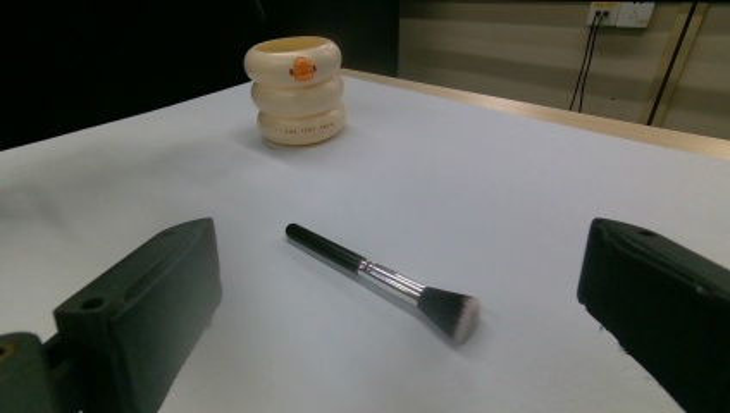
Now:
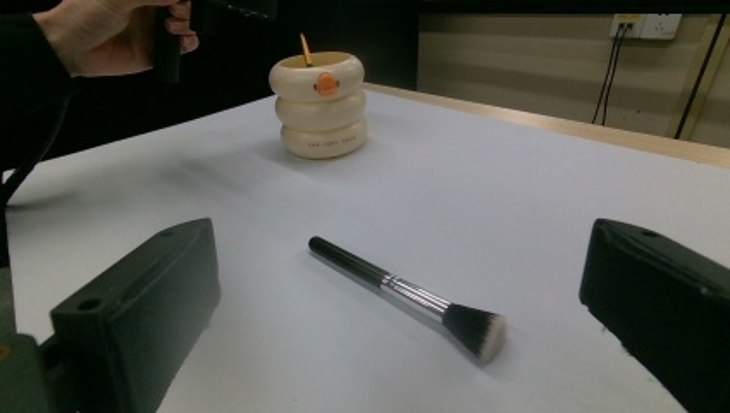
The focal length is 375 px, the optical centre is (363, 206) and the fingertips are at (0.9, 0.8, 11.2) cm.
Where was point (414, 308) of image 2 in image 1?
[390, 292]
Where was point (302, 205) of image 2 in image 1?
[278, 192]
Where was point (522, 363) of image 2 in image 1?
[495, 344]
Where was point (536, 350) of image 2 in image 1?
[509, 330]
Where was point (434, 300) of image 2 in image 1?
[410, 284]
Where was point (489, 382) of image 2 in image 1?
[463, 363]
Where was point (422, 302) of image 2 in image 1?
[398, 286]
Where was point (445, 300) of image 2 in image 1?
[420, 284]
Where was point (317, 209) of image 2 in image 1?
[294, 195]
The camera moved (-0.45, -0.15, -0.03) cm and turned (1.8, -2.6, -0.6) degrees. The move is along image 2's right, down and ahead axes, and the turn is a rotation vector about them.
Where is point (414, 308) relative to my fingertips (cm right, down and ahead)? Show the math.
Match in image 1: (390, 292)
Lens distortion: small
With the camera's turn undone = (390, 292) rotated by (-1.8, 2.6, 0.6) degrees = (406, 305)
Disparity in x = 406 - 414 = -8 px, too small to triangulate
Estimated depth ~ 22.2 cm
Right of the camera = (x - centre x) * depth / focal length = (414 - 363) * 22.2 / 375 = 3.0 cm
Down from the camera = (y - centre y) * depth / focal length = (308 - 206) * 22.2 / 375 = 6.0 cm
Offset = (right, down, depth) - fingertips = (3.0, 6.0, 22.2) - (0.9, 0.8, 11.2) = (2.1, 5.2, 11.0) cm
Is that point where the fingertips would close? no
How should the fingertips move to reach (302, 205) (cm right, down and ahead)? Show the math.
Match in image 1: (278, 192)
Lens distortion: small
With the camera's turn undone = (278, 192) rotated by (-1.8, 2.6, 0.6) degrees = (296, 203)
Disparity in x = 296 - 302 = -6 px, too small to triangulate
Estimated depth ~ 33.7 cm
Right of the camera = (x - centre x) * depth / focal length = (302 - 363) * 33.7 / 375 = -5.5 cm
Down from the camera = (y - centre y) * depth / focal length = (205 - 206) * 33.7 / 375 = -0.1 cm
Offset = (right, down, depth) - fingertips = (-5.5, -0.1, 33.7) - (0.9, 0.8, 11.2) = (-6.4, -0.9, 22.5) cm
Is that point where the fingertips would close? no
